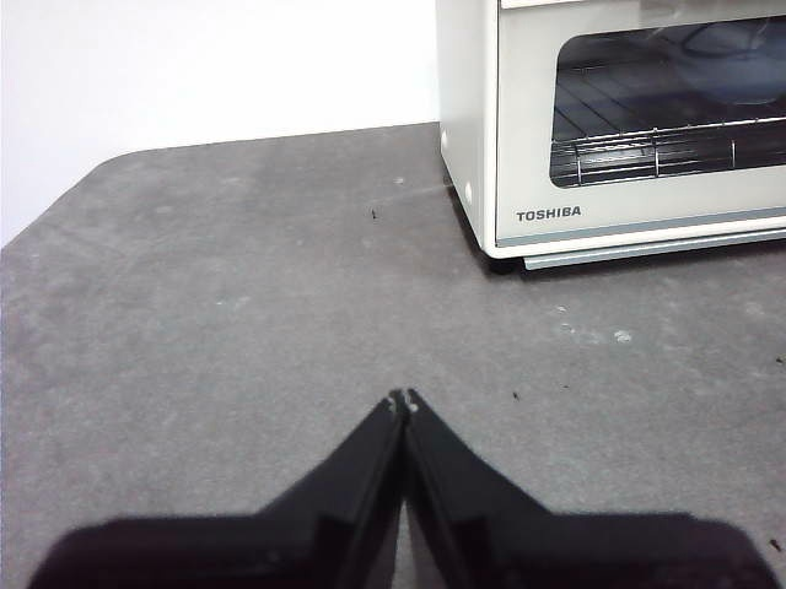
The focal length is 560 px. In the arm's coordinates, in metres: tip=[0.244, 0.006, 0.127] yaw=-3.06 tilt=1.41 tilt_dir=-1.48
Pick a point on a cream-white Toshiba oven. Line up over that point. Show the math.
Cream-white Toshiba oven: at (672, 168)
Where the gripper would land: below the image
Offset right in the image: about 0.166 m
Offset up in the image: about 0.250 m
Image right, in the arm's axes = (cos(yaw), sin(yaw)) = (cos(-3.06), sin(-3.06)) = (-0.997, -0.082)
Image up, in the arm's axes = (-sin(yaw), cos(yaw)) = (0.082, -0.997)
Move = offset right * image right + offset up * image up = 0.166 * (-0.997, -0.082) + 0.250 * (0.082, -0.997) = (-0.145, -0.263) m
Goal = tip + move = (0.244, 0.006) + (-0.145, -0.263) = (0.099, -0.257) m
Distance to move = sqrt((-0.145)^2 + (-0.263)^2) = 0.300 m
Lined up before moving (within 0.02 m)? 0.300 >= 0.02, so no
